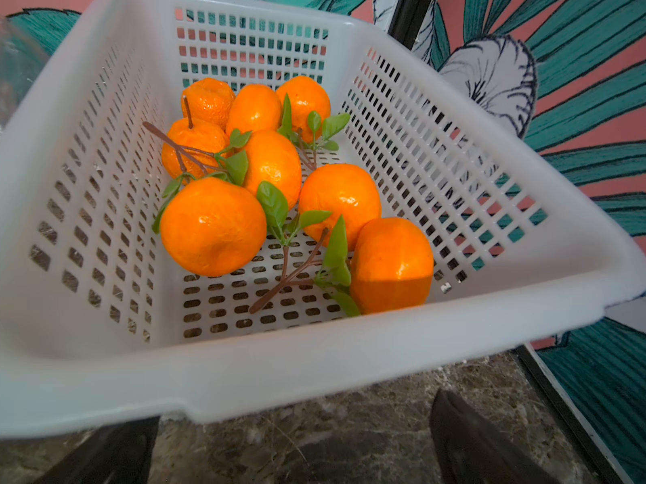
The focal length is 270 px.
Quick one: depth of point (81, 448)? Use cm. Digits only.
5.9
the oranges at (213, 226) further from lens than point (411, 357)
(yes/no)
Yes.
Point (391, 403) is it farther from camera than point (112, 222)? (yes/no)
Yes.
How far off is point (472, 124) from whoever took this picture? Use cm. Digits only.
20.6
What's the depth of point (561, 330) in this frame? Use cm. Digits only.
11.0
